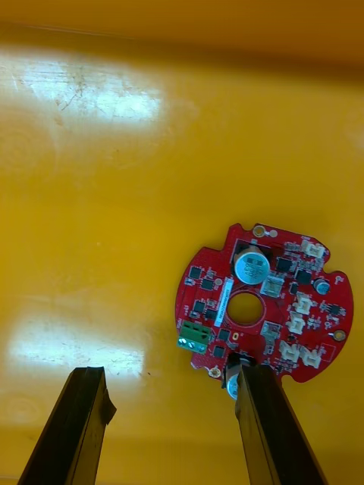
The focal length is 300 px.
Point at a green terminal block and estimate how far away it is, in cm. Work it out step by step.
Position in the image: (193, 337)
Edges: (180, 333), (208, 341)
Apparent size = √((208 - 180)² + (341 - 333)²) = 29 px
Real size ≈ 1.5 cm
Distance from the camera = focal length · real size / apparent size = 300 · 1.5 / 29 = 15.5 cm
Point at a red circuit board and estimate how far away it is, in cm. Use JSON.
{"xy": [335, 312], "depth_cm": 14.9}
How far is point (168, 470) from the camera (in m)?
0.192
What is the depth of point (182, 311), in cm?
16.2
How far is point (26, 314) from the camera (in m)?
0.165
